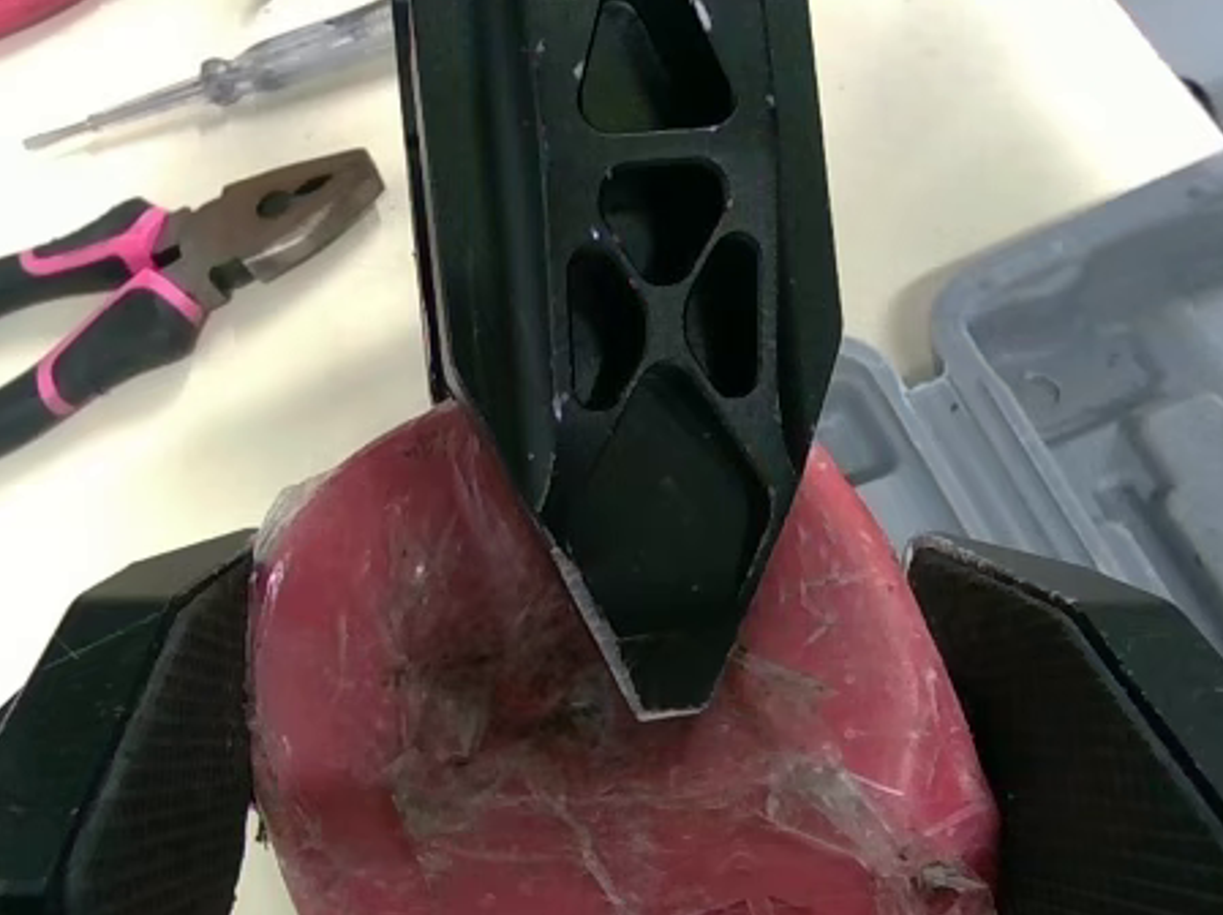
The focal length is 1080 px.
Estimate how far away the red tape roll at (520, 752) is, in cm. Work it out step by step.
Real size ≈ 5.4 cm
Endpoints: (267, 831), (928, 627)
Apparent size = √((928 − 267)² + (831 − 627)²) = 692 px
Distance from the camera = focal length × real size ÷ apparent size = 1080 × 5.4 ÷ 692 = 8.4 cm
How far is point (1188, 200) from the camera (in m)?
0.20
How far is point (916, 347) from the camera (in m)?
0.22
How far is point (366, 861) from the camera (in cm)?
8.5
